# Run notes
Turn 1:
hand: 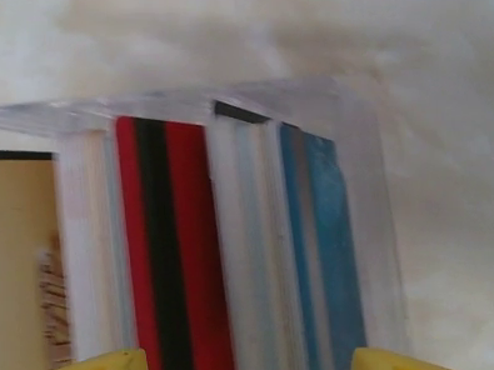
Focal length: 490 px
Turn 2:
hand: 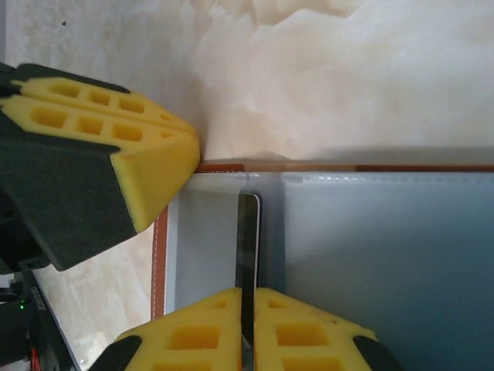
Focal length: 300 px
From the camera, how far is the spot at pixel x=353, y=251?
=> 8.3 centimeters
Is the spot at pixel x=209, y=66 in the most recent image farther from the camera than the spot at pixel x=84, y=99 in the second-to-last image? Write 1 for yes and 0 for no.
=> 0
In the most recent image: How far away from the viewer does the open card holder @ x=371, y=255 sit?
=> 8.0 centimeters
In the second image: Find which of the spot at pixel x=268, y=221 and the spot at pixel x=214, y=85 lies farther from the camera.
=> the spot at pixel x=214, y=85
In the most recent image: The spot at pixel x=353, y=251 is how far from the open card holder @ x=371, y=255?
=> 0.5 centimeters
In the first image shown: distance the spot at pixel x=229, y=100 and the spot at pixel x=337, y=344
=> 9.3 centimeters
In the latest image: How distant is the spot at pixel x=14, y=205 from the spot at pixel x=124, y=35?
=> 12.9 centimeters
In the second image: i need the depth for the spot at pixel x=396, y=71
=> 7.6 centimeters
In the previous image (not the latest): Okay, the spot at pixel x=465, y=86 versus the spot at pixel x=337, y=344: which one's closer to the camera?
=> the spot at pixel x=337, y=344
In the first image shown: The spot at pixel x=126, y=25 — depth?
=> 18.3 centimeters
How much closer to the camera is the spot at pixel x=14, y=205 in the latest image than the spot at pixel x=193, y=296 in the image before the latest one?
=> 3.2 centimeters
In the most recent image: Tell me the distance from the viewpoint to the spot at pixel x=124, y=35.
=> 17.7 centimeters
